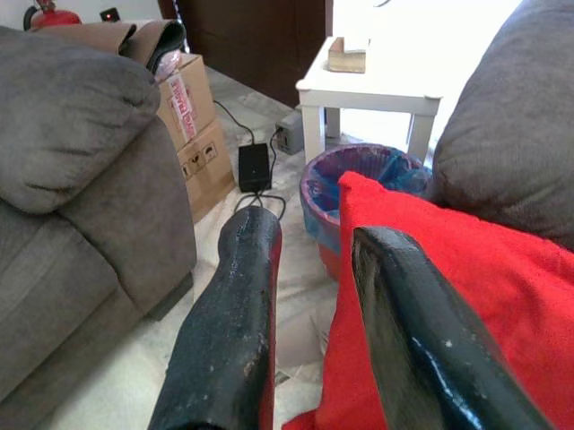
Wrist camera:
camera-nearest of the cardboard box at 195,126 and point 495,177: point 495,177
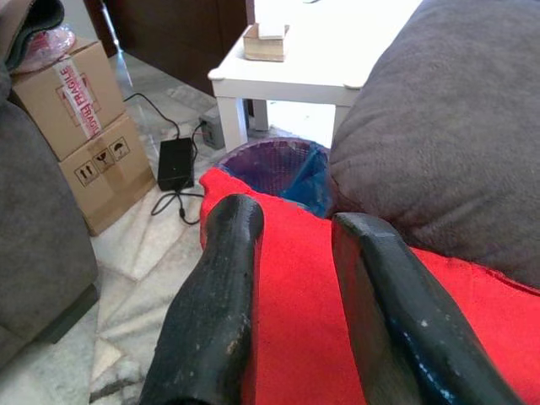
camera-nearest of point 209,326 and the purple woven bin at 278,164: point 209,326
